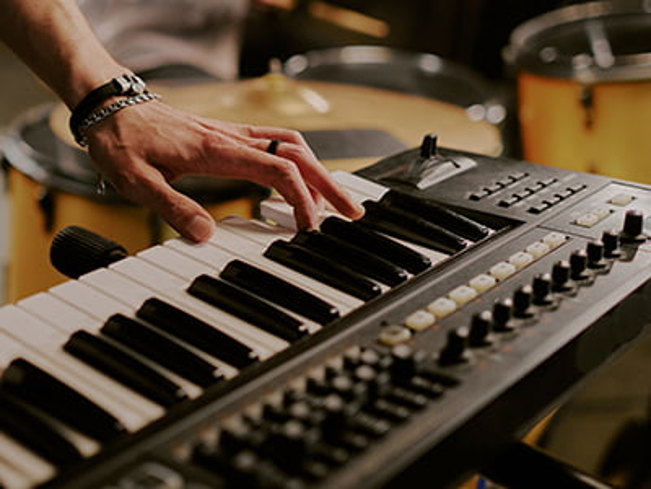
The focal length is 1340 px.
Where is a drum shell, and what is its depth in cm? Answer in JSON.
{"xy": [82, 202], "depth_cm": 136.5}
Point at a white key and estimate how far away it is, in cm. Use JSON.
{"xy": [254, 256], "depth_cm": 87.7}
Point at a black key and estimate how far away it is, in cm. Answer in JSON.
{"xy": [59, 400], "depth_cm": 73.0}
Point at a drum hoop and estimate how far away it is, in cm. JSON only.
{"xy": [95, 191], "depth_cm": 134.2}
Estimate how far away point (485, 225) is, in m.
0.913
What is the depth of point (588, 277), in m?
0.837
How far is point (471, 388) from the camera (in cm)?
74.2
